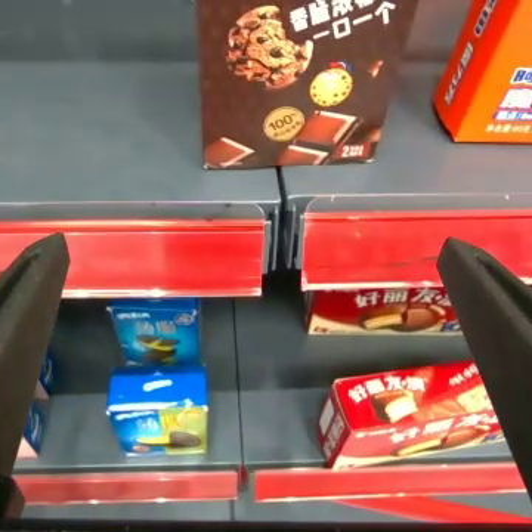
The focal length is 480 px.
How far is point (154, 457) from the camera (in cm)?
50.9
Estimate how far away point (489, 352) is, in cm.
10.1
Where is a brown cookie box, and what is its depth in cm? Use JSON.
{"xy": [299, 58], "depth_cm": 19.9}
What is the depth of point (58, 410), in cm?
54.2
